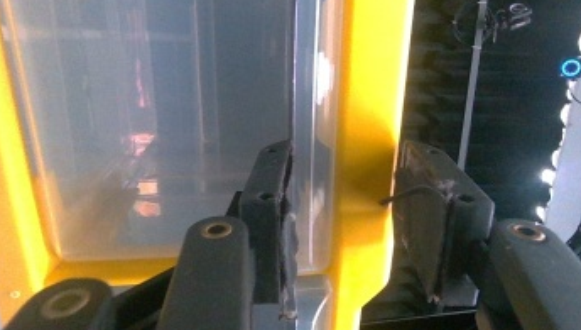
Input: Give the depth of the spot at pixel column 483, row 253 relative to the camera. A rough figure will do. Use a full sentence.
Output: In this image, the depth of the spot at pixel column 483, row 253 is roughly 3 in.
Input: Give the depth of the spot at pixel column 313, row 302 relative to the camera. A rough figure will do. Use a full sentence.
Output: In this image, the depth of the spot at pixel column 313, row 302 is roughly 4 in.
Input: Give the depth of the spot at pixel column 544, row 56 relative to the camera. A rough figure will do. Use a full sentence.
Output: In this image, the depth of the spot at pixel column 544, row 56 is roughly 78 in.
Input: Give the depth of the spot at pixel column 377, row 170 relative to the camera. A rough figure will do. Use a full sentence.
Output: In this image, the depth of the spot at pixel column 377, row 170 is roughly 3 in.
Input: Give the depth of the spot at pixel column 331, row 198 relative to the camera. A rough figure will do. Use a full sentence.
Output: In this image, the depth of the spot at pixel column 331, row 198 is roughly 4 in.
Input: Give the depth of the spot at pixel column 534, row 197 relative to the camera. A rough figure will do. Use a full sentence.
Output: In this image, the depth of the spot at pixel column 534, row 197 is roughly 92 in.
